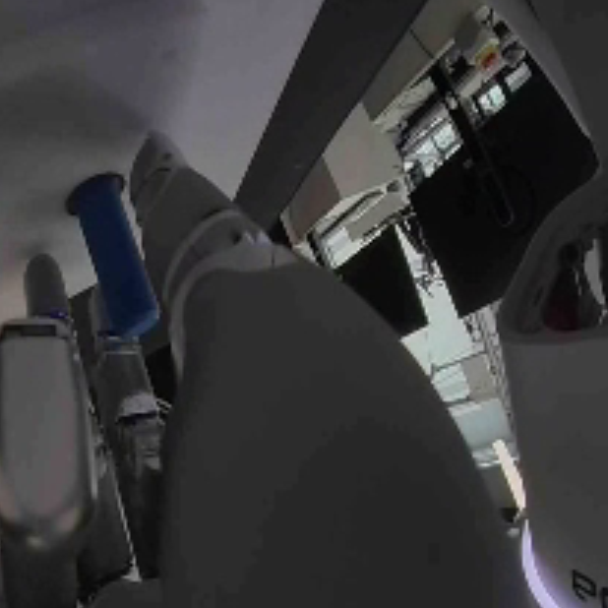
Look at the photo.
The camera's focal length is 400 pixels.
Depth reading at the spot at x=273, y=48? Give it in cm. A rough figure will do.
13
Depth reading at the spot at x=95, y=154? Give it in cm. A rough figure will do.
11
Depth reading at the spot at x=181, y=128? Give it in cm. A rough figure will do.
13
Depth reading at the spot at x=423, y=98? Give it in cm. A rough figure will do.
110
Depth reading at the spot at x=281, y=154? Give it in cm. A rough figure will do.
23
Depth reading at the spot at x=358, y=184? Give it in cm. A rough figure will do.
152
Find the depth of the spot at x=473, y=16. Give it in cm. A rough figure will do.
77
